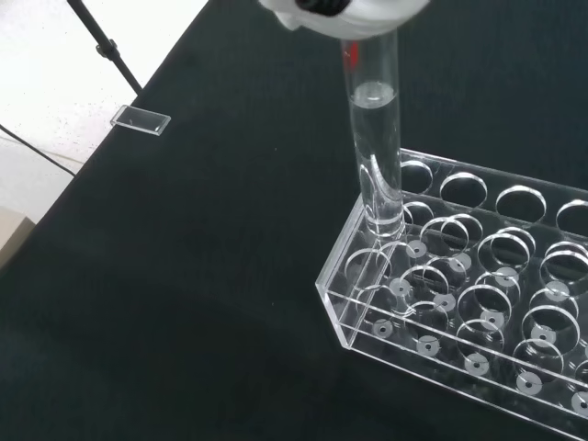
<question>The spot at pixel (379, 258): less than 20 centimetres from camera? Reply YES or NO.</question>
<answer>NO</answer>
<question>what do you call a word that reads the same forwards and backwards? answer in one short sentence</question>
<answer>it's called a palindrome.</answer>
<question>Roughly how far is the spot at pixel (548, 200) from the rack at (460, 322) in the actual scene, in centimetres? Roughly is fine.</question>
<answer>approx. 8 centimetres</answer>
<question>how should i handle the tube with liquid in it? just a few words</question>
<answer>gently, and keep it upright</answer>
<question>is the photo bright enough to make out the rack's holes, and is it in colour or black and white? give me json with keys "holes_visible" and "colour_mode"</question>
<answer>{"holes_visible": true, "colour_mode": "colour"}</answer>
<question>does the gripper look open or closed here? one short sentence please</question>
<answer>it looks closed around the top of the tube, though most of the gripper is out of frame.</answer>
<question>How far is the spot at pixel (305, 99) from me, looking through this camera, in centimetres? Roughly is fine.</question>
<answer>approx. 40 centimetres</answer>
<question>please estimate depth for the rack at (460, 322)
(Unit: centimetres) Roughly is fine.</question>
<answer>approx. 28 centimetres</answer>
